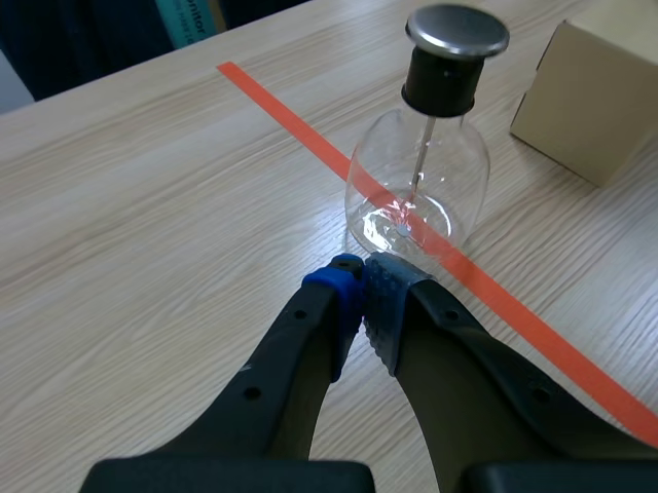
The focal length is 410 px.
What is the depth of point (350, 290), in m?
0.106
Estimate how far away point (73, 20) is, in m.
0.446
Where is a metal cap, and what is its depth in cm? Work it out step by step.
Position in the image: (448, 31)
Edges: (406, 26), (508, 37)
Apparent span = sqrt((508 - 406)^2 + (37 - 26)^2) = 103 px
Real span: about 4.7 cm
Depth = focal length * real span / apparent span = 410 * 4.7 / 103 = 18.7 cm
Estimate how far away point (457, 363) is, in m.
0.076
